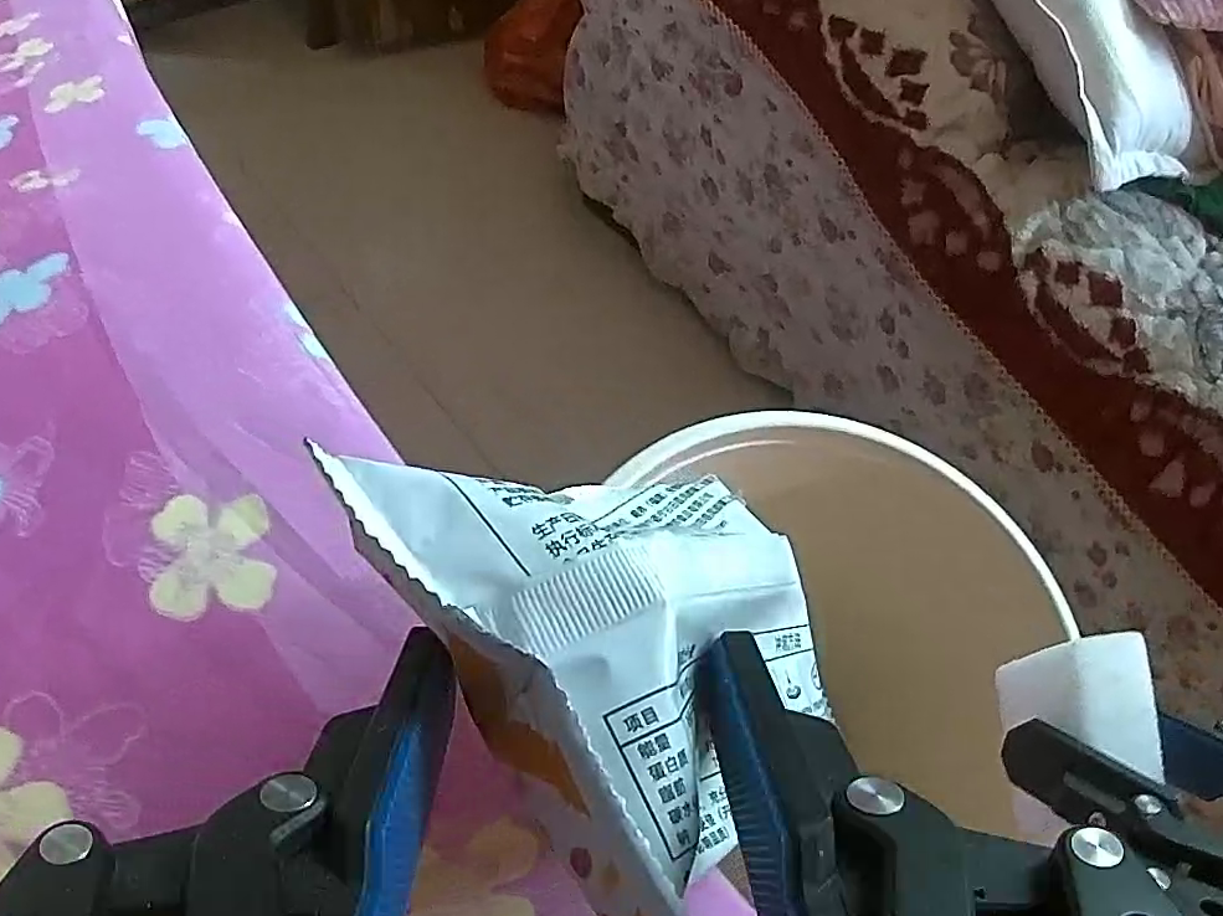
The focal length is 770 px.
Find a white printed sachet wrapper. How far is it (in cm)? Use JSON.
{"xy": [579, 610], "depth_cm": 10.6}
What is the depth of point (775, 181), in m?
0.661
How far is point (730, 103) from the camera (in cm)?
66.3
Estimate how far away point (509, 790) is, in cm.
16.4
